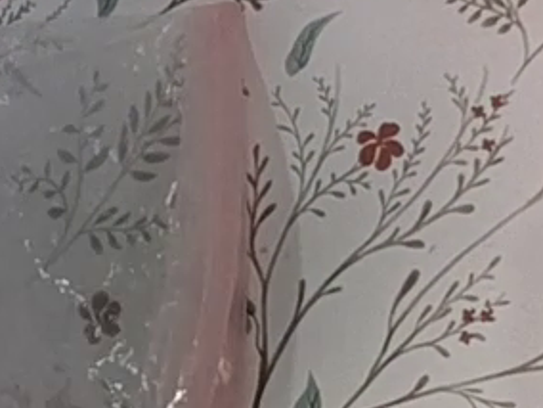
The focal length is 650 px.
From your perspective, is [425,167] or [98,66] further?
[98,66]

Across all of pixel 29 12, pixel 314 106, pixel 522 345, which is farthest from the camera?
pixel 29 12

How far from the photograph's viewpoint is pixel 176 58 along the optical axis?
0.208m

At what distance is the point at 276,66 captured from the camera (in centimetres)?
20.0

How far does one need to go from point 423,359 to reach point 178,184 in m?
0.092

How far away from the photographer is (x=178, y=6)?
210 millimetres

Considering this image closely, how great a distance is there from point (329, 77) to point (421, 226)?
52 millimetres

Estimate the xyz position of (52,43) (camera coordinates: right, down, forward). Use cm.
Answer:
(-7.8, -5.9, 22.1)

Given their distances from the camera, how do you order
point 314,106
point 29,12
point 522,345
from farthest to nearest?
point 29,12
point 314,106
point 522,345

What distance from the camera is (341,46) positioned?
7.70 inches

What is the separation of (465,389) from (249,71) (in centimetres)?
11.6

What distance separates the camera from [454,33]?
7.39 inches

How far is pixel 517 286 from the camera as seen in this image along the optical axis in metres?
0.178

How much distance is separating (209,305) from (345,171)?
58 mm

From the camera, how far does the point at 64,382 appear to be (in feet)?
0.682

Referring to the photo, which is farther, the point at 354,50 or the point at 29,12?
the point at 29,12

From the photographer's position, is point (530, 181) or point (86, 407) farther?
point (86, 407)

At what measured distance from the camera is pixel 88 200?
211 millimetres

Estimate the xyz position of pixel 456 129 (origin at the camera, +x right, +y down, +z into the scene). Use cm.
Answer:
(5.4, -2.2, 18.6)

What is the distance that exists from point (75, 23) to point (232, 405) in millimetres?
141

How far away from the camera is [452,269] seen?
0.182 metres

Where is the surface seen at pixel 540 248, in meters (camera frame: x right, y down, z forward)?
(0.077, 0.012, 0.177)

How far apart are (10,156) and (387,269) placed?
136 mm
